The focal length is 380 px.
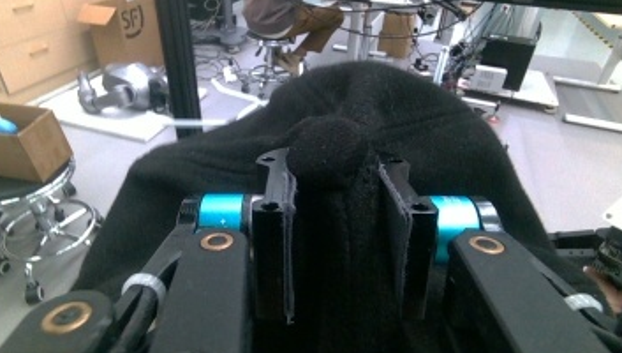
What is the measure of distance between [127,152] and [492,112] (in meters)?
2.253

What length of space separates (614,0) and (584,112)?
216.7cm

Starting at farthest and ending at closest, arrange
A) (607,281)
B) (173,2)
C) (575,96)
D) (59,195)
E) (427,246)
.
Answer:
(575,96)
(59,195)
(173,2)
(607,281)
(427,246)

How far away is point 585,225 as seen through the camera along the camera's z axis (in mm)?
1765

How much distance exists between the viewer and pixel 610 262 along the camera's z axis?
1.346 ft

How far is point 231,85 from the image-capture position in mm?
2769

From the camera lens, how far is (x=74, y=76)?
267.1 cm

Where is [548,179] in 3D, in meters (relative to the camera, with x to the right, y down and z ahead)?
(1.229, 0.012, 2.030)

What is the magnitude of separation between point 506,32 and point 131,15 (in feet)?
8.690

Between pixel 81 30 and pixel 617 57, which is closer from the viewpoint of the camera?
pixel 81 30

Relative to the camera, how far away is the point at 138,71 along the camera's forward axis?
2.225 meters

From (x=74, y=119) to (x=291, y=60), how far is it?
1423 mm

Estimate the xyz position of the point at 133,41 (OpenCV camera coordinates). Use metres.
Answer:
(-1.264, -0.957, 2.618)

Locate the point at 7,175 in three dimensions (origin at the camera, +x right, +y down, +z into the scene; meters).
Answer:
(-0.937, -0.002, 1.129)

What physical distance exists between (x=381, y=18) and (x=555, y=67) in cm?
156.2

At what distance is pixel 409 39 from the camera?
3.377 meters

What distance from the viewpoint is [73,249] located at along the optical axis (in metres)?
1.447

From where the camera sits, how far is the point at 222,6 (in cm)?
340.1

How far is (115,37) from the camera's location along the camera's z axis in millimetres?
2537

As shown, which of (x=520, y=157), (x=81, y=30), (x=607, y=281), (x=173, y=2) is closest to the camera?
(x=607, y=281)

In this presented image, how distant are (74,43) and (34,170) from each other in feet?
6.427

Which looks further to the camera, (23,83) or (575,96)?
(575,96)

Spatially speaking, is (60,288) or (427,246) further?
(60,288)
